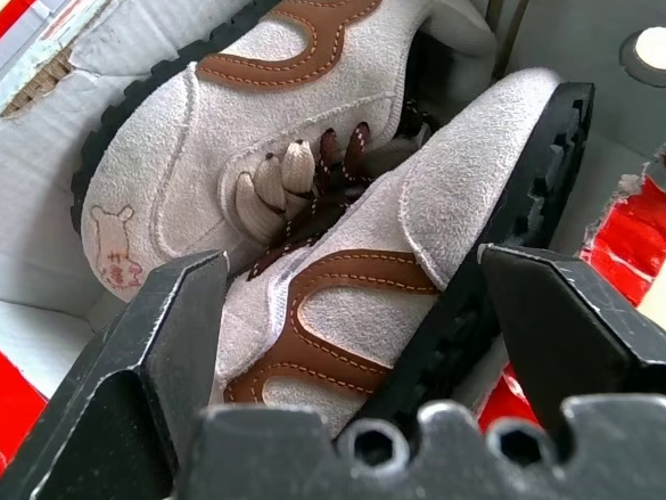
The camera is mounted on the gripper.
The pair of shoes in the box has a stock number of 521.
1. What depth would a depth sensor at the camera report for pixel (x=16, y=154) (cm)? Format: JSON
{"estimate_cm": 12.7}
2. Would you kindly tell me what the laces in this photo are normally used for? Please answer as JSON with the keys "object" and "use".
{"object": "laces", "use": "fastening shoes securely on the feet"}
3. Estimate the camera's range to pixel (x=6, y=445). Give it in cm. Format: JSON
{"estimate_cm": 9.5}
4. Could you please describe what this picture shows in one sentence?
A pair of light-coloured shoes with brown trim and black soles lies in a torn box, with a dark gripper's jaws in the foreground.
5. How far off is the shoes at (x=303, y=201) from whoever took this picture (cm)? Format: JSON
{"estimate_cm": 15.4}
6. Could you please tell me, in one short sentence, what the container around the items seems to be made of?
It seems to be made of cardboard.
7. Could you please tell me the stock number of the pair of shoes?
Stock number 521.
